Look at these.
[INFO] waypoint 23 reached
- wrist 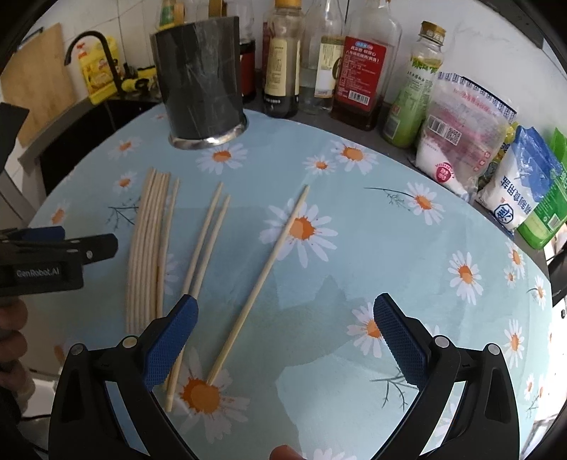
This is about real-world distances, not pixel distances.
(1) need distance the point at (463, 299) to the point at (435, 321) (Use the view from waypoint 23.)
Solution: They're about 4.9 cm apart.
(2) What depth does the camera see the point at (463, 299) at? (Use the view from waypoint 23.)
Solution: It's 15.4 cm away.
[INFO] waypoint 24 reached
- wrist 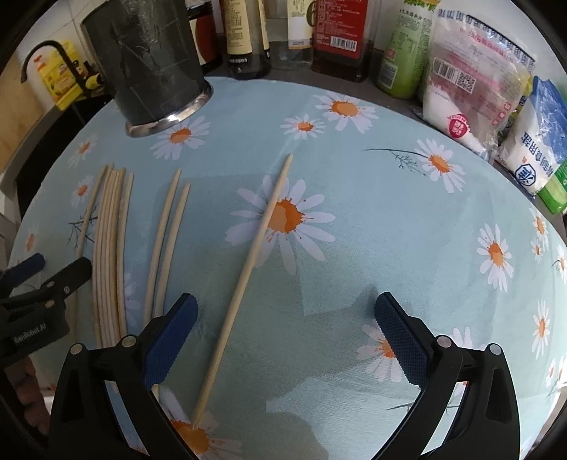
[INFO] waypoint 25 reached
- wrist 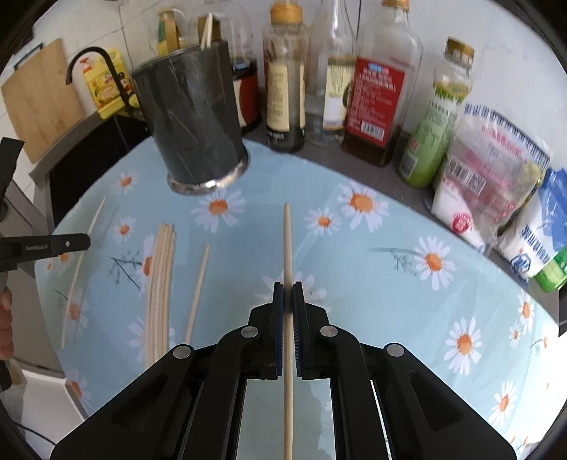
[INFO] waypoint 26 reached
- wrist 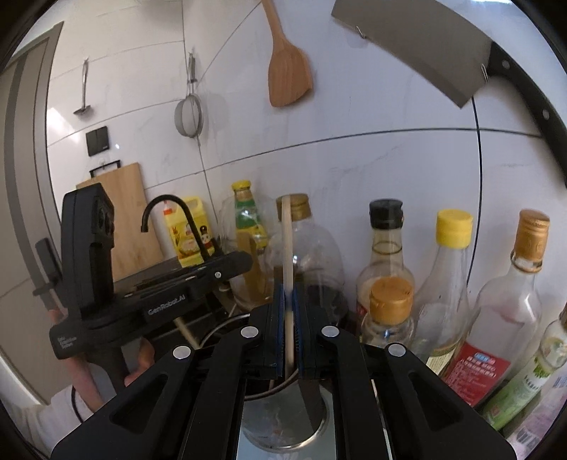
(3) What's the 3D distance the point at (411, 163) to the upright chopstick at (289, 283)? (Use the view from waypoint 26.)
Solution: Roughly 17.0 cm.
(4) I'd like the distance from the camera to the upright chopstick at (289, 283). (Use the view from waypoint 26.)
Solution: Maybe 11.7 cm.
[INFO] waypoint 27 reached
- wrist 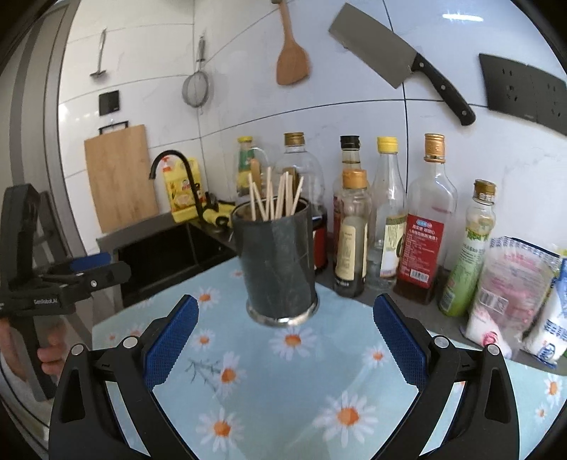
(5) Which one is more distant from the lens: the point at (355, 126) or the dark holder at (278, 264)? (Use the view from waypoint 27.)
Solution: The point at (355, 126) sits farther back.
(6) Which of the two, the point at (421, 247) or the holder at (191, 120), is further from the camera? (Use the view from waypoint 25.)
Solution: The point at (421, 247), I'd say.
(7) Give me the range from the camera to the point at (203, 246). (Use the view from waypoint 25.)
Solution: The point at (203, 246) sits about 20.9 cm away.
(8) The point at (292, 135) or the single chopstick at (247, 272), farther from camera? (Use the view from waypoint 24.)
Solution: It's the point at (292, 135).
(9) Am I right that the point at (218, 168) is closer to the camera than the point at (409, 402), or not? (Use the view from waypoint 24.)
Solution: no
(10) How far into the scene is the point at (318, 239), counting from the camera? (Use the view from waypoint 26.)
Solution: Estimated at 22.3 cm.
